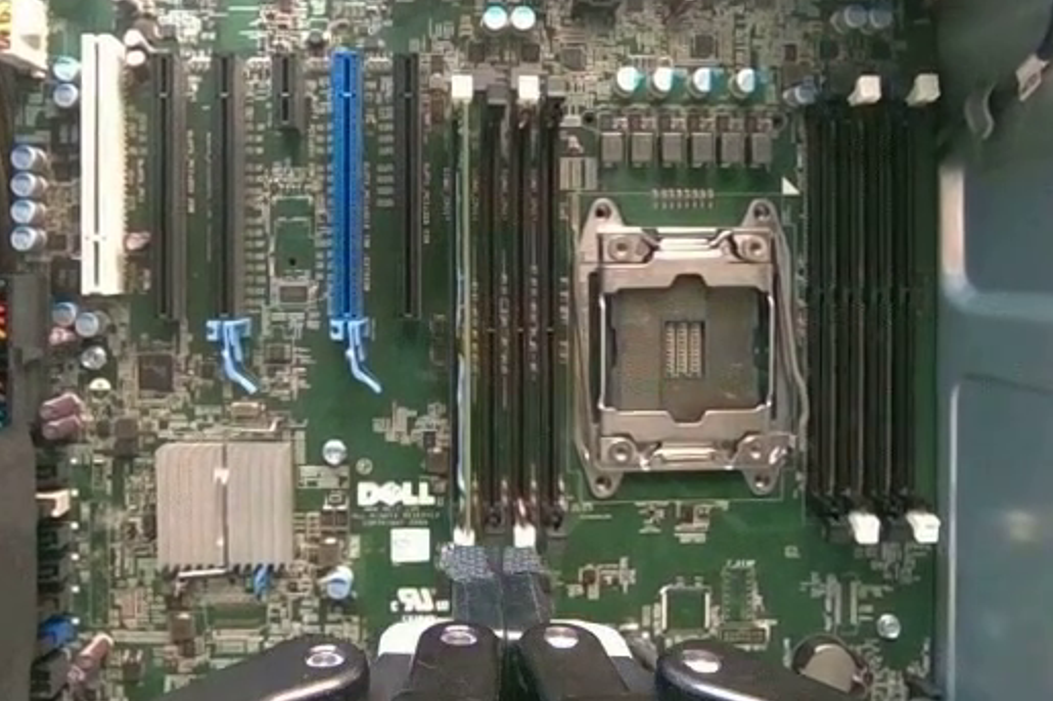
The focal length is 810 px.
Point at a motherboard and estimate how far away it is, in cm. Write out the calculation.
Location: (442, 244)
Opposite edges: (53, 311), (920, 289)
Size in the image = sqrt((920 - 53)^2 + (311 - 289)^2) = 867 px
Actual size ≈ 30.2 cm
Distance = focal length * actual size / size in the image = 810 * 30.2 / 867 = 28.2 cm
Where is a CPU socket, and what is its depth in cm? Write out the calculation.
Location: (683, 391)
Opposite edges: (682, 227), (682, 471)
Size in the image = 471 - 227 = 244 px
Actual size ≈ 8.5 cm
Distance = focal length * actual size / size in the image = 810 * 8.5 / 244 = 28.2 cm
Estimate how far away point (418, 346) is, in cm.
28.3
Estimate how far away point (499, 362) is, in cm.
28.1
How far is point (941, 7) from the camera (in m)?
0.28
